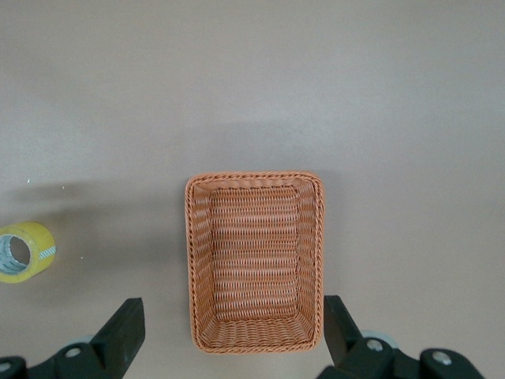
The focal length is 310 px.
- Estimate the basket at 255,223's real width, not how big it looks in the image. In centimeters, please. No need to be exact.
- 24 cm.
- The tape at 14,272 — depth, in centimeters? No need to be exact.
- 58 cm.
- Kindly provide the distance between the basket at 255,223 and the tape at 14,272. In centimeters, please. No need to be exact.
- 47 cm.
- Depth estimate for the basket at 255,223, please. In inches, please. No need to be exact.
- 24 in.
